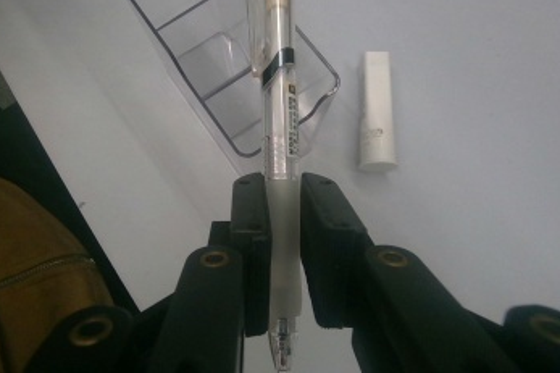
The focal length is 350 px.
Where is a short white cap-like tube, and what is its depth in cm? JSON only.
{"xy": [378, 142], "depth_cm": 24.1}
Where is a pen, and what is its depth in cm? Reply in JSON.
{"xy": [275, 155], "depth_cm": 10.2}
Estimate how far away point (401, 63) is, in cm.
27.9
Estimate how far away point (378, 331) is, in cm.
6.3
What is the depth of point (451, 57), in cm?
27.8
